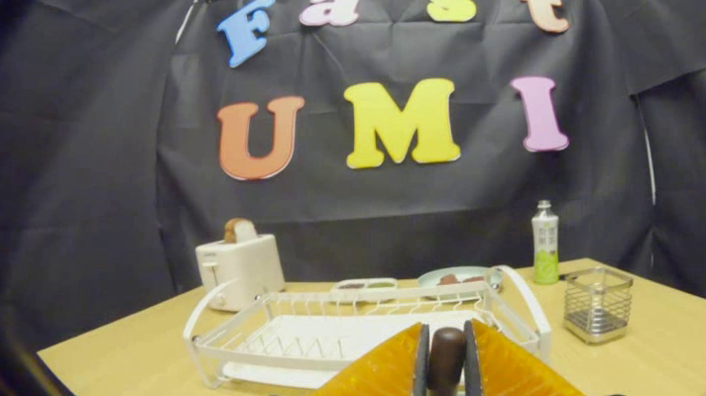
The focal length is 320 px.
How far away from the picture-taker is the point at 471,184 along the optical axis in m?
0.900

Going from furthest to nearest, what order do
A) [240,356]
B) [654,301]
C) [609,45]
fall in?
[609,45] → [654,301] → [240,356]

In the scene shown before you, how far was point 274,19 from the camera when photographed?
3.361ft

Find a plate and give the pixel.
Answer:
(454,279)

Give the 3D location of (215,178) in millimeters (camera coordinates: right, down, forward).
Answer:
(-479, -73, 1018)

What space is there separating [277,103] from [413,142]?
0.479 meters

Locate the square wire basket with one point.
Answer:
(598, 303)

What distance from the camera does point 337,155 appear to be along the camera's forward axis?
3.167ft

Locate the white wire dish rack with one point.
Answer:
(282,330)

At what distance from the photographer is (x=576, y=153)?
0.850 m

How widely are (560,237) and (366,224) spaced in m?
0.619

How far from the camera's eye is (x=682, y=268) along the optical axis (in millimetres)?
564

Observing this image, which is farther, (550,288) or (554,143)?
(554,143)

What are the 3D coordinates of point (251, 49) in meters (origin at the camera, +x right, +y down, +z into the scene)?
(-0.425, -0.612, 1.029)

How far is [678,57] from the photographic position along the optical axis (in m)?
0.469

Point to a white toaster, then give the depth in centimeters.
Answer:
(239, 263), 63.4 centimeters

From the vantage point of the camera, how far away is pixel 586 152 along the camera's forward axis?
844 millimetres

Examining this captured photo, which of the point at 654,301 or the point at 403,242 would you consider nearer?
the point at 654,301

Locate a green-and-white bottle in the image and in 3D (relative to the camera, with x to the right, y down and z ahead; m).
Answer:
(546, 243), at (0.422, 0.118, 0.606)

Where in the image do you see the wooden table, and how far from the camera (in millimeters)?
[658,361], 195 millimeters

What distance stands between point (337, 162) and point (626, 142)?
98.1cm

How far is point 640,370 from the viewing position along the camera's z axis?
0.656 feet

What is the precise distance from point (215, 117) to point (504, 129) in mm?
980
